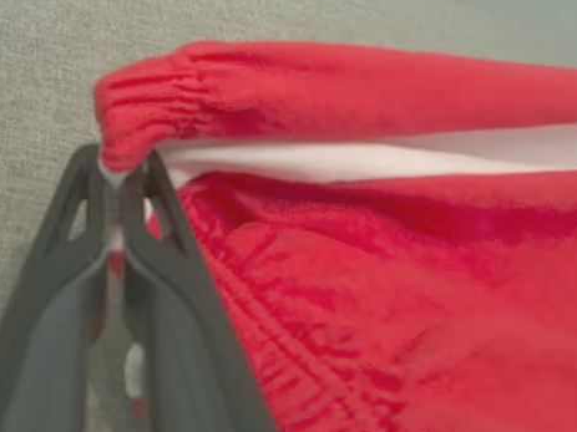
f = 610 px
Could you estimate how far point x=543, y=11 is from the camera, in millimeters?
Depth: 831 mm.

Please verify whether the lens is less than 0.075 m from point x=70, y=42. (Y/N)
N

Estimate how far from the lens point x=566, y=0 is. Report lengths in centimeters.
It's 83.0 cm away.

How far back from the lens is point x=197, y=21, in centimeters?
Looks like 21.4 cm.

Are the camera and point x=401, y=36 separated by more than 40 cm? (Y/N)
N

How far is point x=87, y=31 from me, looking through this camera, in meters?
Looks like 0.181 m.

